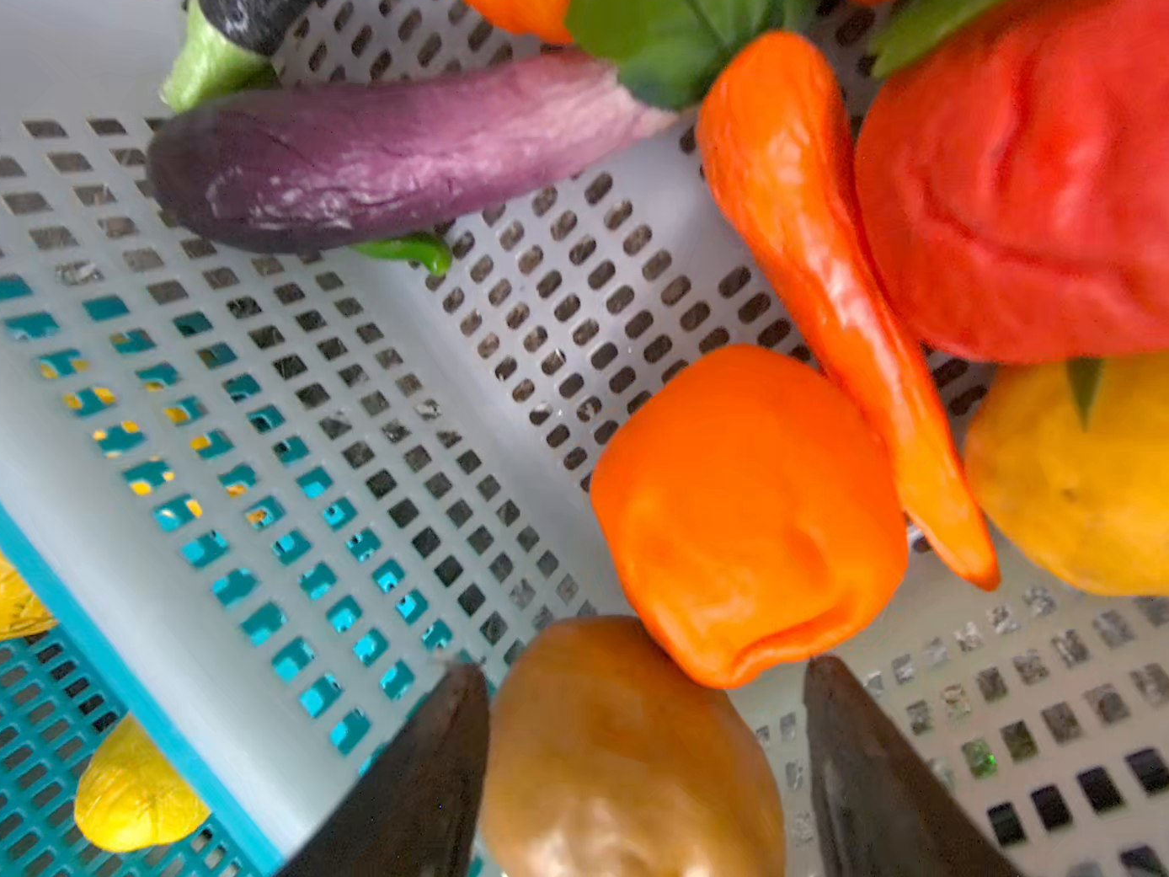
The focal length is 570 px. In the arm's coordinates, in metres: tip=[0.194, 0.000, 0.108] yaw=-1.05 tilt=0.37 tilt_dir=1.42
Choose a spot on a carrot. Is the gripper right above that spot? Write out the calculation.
Carrot: pixel (774, 121)
Where the gripper would land: (671, 610)
Offset right in the picture ≈ 0.014 m
Offset up in the picture ≈ 0.090 m
Picture right, in the arm's axes = (cos(yaw), sin(yaw)) = (cos(-1.05), sin(-1.05)) = (0.498, -0.867)
Picture up, in the arm's axes = (-sin(yaw), cos(yaw)) = (0.867, 0.498)
Move = offset right × picture right + offset up × picture up = 0.014 × (0.498, -0.867) + 0.090 × (0.867, 0.498) = (0.085, 0.033) m
New position = tip + move = (0.194, 0.000) + (0.085, 0.033) = (0.279, 0.033) m
Distance to move = √(0.085² + 0.033²) = 0.091 m
Lined up (within 0.02 m)? 0.091 ≥ 0.02, so no
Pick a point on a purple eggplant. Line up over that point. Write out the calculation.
Purple eggplant: pixel (319, 167)
Where the gripper would land: (671, 610)
Offset right in the picture ≈ -0.099 m
Offset up in the picture ≈ 0.083 m
Picture right, in the arm's axes = (cos(yaw), sin(yaw)) = (cos(-1.05), sin(-1.05)) = (0.498, -0.867)
Picture up, in the arm's axes = (-sin(yaw), cos(yaw)) = (0.867, 0.498)
Move = offset right × picture right + offset up × picture up = -0.099 × (0.498, -0.867) + 0.083 × (0.867, 0.498) = (0.023, 0.127) m
New position = tip + move = (0.194, 0.000) + (0.023, 0.127) = (0.217, 0.127) m
Distance to move = √(0.023² + 0.127²) = 0.129 m
Lined up before moving (within 0.02 m)? 0.129 ≥ 0.02, so no
